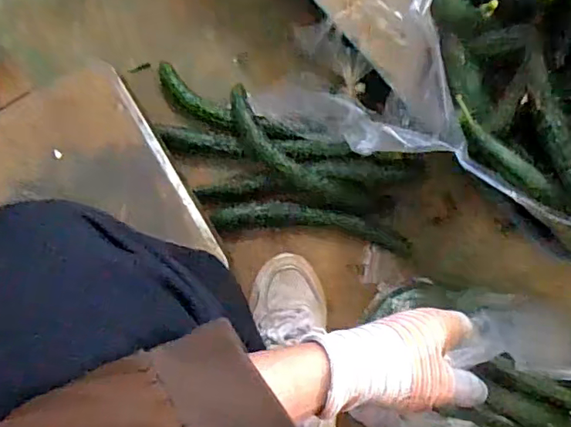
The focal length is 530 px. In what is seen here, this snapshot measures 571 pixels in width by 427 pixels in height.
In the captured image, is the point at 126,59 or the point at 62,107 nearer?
the point at 62,107

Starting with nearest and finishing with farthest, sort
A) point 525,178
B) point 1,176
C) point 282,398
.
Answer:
point 282,398 → point 525,178 → point 1,176

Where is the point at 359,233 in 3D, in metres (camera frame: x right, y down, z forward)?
(0.105, 0.029, 0.743)

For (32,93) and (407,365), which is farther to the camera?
(32,93)

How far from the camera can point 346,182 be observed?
729 mm

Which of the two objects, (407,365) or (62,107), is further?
(62,107)

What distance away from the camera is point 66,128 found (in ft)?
2.31

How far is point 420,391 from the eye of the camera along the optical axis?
322 millimetres

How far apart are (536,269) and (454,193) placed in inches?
6.97

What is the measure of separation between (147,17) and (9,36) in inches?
7.53

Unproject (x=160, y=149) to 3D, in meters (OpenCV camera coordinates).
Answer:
(-0.156, -0.080, 0.681)

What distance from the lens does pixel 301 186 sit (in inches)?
28.69

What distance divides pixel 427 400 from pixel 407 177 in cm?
43.0

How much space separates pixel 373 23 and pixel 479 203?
0.31 m

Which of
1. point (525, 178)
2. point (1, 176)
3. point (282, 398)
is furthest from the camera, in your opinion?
point (1, 176)

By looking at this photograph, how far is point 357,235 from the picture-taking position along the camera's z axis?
0.74m

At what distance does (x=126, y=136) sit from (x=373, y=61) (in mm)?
326

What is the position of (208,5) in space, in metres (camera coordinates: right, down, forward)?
(-0.115, -0.316, 0.820)

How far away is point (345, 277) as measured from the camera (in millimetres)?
752

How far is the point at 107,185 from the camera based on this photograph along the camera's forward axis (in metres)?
0.68

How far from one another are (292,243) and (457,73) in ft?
1.07

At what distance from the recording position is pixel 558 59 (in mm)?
444

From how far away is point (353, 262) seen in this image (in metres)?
0.75
